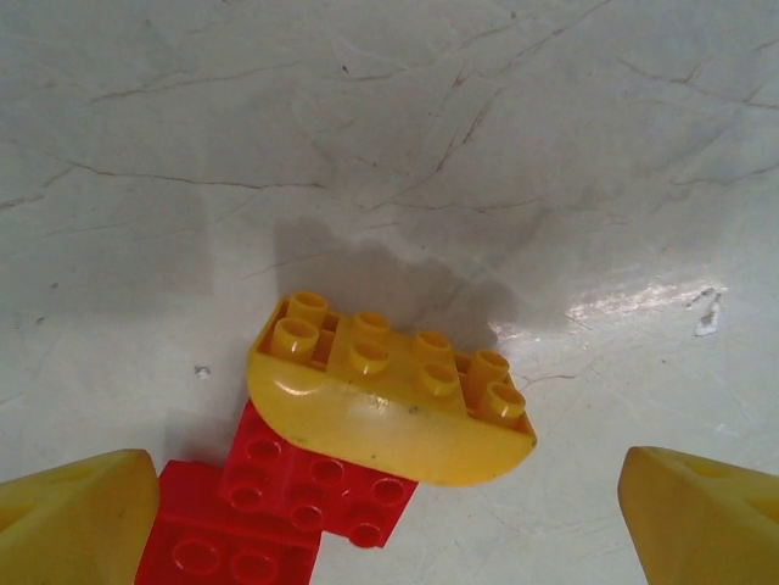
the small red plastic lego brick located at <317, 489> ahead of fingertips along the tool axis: 2 cm
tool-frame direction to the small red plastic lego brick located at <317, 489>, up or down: Down
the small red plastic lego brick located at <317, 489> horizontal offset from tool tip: Left: 2 cm
